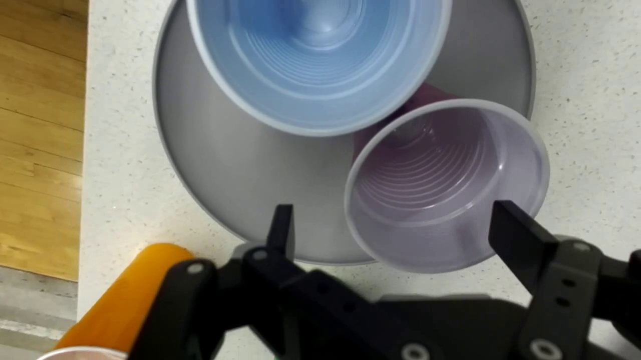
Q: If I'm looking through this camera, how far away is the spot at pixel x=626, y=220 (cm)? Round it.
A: 31 cm
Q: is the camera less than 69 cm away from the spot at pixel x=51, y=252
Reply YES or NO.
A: NO
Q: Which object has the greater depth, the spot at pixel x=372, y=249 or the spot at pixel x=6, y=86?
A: The spot at pixel x=6, y=86
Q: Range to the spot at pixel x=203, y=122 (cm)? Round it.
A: 27 cm
